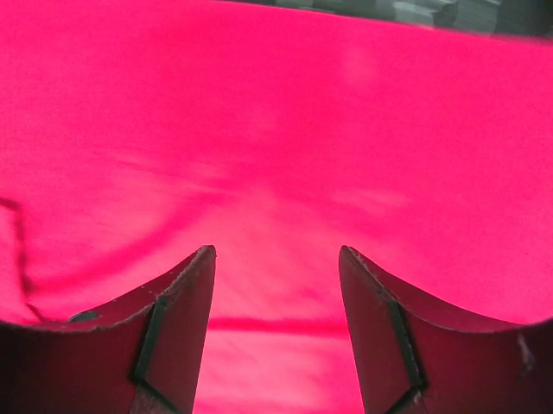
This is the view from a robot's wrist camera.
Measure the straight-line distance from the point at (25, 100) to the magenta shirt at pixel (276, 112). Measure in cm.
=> 15.7
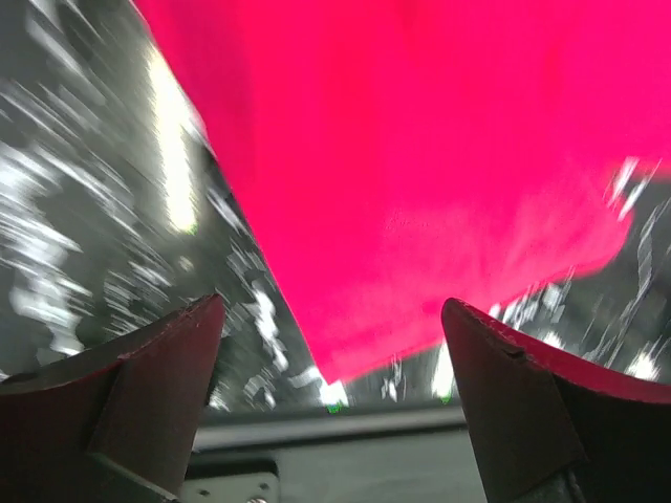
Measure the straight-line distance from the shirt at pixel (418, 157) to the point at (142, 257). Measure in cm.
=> 14.1
